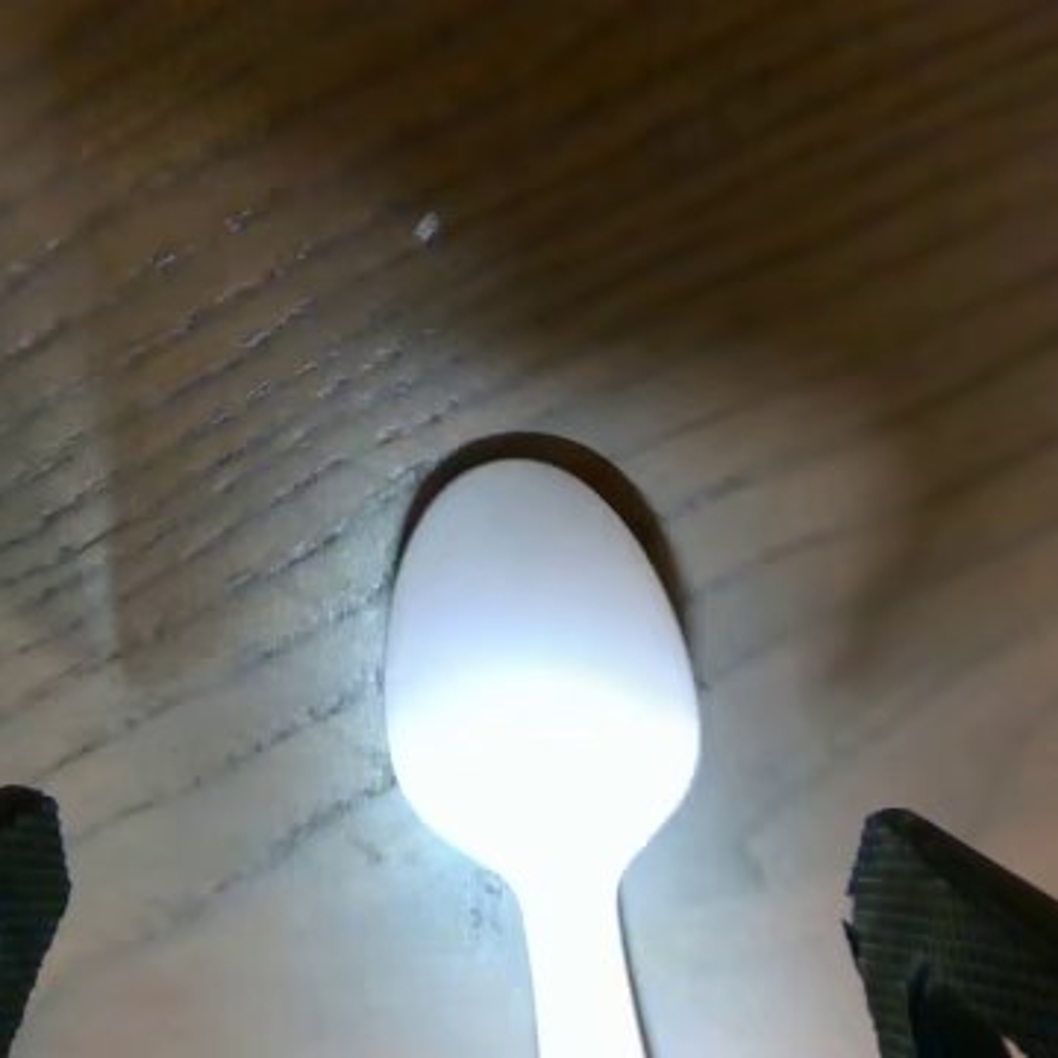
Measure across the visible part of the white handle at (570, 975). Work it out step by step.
Real size: about 1.3 cm
Opposite edges: (533, 981), (626, 967)
Apparent size = sqrt((626 - 533)^2 + (981 - 967)^2) = 94 px
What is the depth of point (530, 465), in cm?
9.3
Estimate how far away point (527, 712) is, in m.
0.099
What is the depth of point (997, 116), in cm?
7.9
